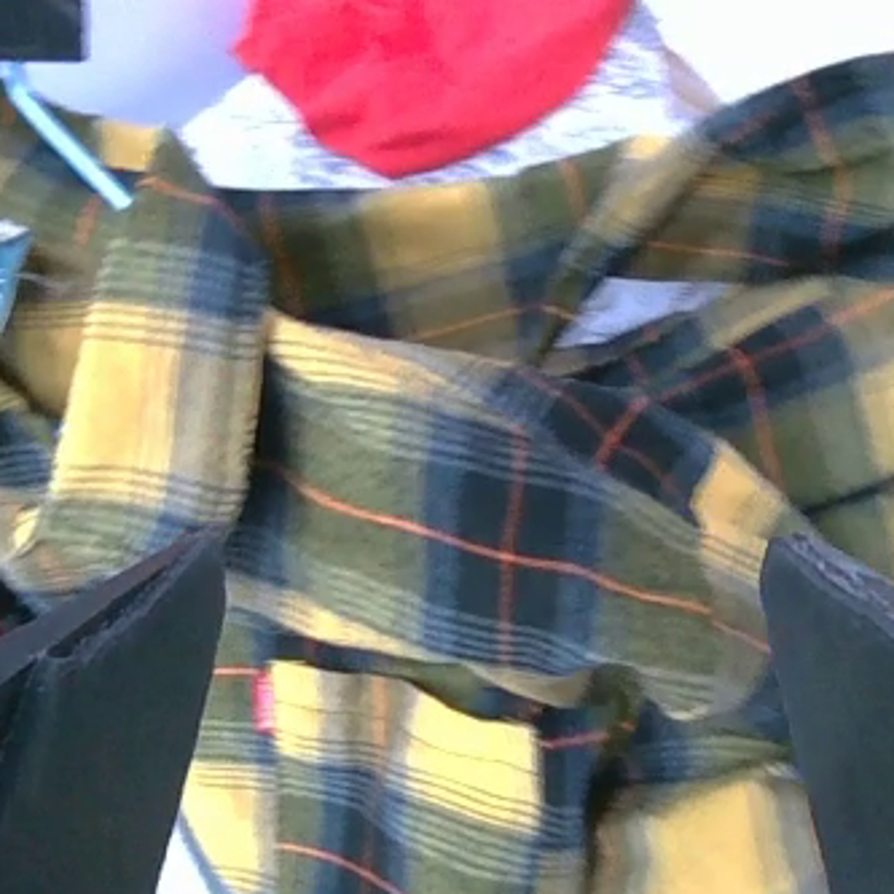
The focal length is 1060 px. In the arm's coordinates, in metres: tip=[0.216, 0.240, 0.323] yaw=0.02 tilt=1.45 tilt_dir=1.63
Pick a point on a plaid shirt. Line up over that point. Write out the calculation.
Plaid shirt: pixel (498, 796)
Spot straight below the gripper: (733, 846)
Gap right in the image: about -0.072 m
Gap up in the image: about 0.016 m
Image right, in the arm's axes = (cos(yaw), sin(yaw)) = (cos(0.02), sin(0.02)) = (1.000, 0.020)
Image up, in the arm's axes = (-sin(yaw), cos(yaw)) = (-0.020, 1.000)
Move = gap right * image right + gap up * image up = -0.072 * (1.000, 0.020) + 0.016 * (-0.020, 1.000) = (-0.072, 0.015) m
Goal = tip + move = (0.216, 0.240) + (-0.072, 0.015) = (0.144, 0.255) m
Length of the move = sqrt((-0.072)^2 + 0.015^2) = 0.074 m
Lined up before moving (within 0.02 m)? 0.074 >= 0.02, so no
